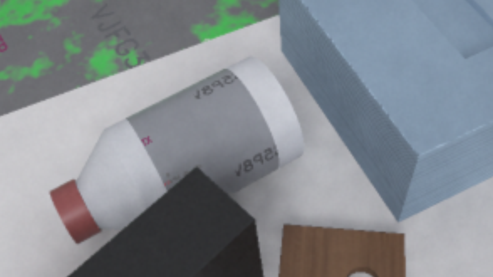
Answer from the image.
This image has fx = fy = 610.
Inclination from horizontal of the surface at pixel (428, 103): 0°
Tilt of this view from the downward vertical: 33°
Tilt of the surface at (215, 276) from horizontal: 90°
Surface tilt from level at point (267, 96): 20°
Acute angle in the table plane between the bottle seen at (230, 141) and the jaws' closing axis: 29°
